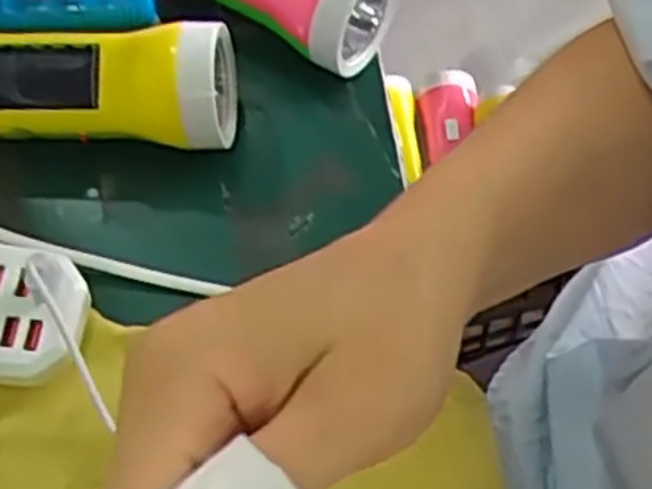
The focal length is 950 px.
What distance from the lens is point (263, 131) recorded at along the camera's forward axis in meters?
0.441

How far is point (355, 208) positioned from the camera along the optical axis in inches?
16.87

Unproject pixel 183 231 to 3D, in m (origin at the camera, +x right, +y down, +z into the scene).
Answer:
(-0.061, -0.006, 0.418)

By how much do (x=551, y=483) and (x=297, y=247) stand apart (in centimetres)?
18.1

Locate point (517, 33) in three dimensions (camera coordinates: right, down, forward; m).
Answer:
(0.190, -0.208, 0.929)

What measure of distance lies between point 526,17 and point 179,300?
2.076 feet

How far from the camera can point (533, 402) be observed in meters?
0.483

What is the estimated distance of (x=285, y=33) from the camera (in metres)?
0.445

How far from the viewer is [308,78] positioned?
44.9cm

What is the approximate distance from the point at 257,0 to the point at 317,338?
0.273 meters

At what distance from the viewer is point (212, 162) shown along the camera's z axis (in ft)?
1.399

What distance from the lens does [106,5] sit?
0.436 meters

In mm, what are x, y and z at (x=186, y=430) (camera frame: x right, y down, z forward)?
(-29, 38, 199)

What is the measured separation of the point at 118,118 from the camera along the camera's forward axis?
40.9 cm

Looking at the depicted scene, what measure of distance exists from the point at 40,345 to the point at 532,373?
0.245 metres

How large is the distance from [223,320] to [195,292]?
0.198 metres

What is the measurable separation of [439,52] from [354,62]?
510 mm

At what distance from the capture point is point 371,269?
0.221m

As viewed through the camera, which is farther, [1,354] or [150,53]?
[150,53]
